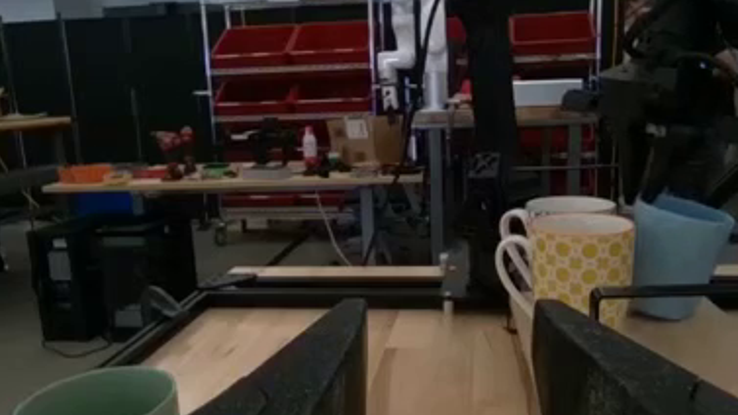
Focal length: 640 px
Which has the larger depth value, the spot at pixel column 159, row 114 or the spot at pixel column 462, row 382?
the spot at pixel column 159, row 114
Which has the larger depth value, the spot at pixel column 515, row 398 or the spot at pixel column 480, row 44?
the spot at pixel column 480, row 44
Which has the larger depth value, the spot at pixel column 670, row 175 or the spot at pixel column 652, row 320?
the spot at pixel column 652, row 320
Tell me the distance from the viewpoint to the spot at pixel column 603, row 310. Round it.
around 53 cm
